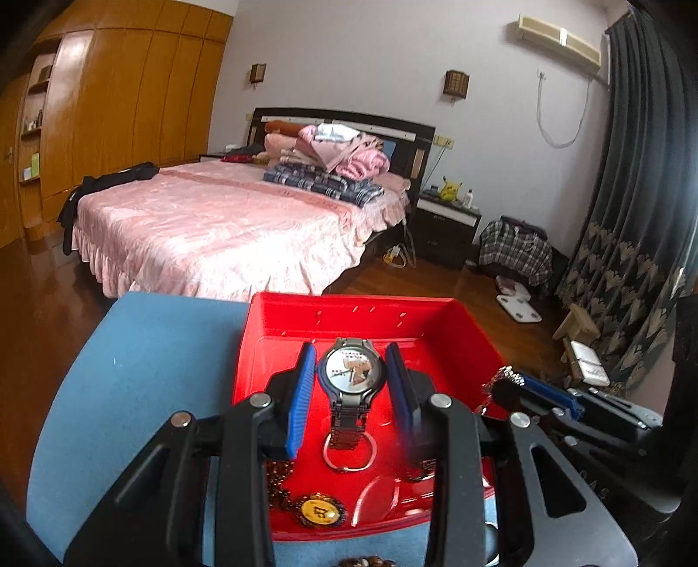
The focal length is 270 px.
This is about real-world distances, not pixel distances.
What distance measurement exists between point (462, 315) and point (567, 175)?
235.0 cm

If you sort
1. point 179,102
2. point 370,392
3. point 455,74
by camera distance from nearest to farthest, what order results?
point 370,392 < point 455,74 < point 179,102

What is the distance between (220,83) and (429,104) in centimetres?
267.6

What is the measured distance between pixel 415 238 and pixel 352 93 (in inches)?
59.48

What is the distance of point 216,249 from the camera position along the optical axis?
0.58 m

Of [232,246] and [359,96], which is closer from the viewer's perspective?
[232,246]

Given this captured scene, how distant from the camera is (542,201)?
178.2 centimetres

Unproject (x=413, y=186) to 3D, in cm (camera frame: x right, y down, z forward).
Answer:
(53.6, -85.7, 213.4)

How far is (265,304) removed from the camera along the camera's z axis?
10.95 inches

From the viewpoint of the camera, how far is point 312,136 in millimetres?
1169

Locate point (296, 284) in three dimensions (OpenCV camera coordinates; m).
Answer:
(-0.174, -0.006, 0.849)

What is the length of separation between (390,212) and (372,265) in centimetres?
37.4

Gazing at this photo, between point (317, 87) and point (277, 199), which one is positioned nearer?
point (277, 199)

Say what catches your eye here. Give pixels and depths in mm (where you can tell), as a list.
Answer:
- pink bed (226, 227): 693 mm
- gold pendant (321, 514): 139 mm
- red tray (436, 322): 334 mm
- metal ring (350, 456)
- silver wristwatch (351, 375): 111 mm
- blue mat (152, 370): 221 mm

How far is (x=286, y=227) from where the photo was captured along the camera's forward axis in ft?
2.65

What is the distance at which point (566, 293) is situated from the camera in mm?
1610

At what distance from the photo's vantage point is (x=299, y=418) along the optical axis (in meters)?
0.08

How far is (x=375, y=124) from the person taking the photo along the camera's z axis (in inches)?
80.63
